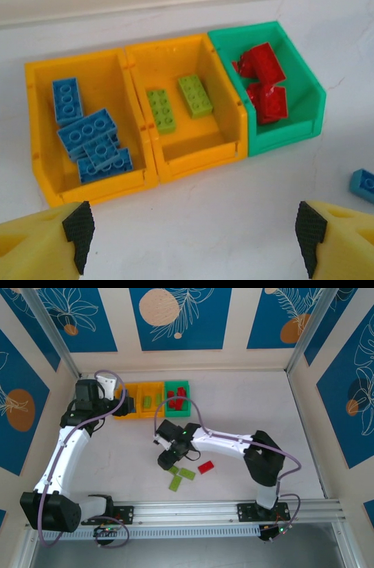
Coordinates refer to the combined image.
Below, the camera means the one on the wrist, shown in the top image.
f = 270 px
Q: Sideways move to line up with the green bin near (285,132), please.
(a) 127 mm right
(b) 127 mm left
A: (a) 127 mm right
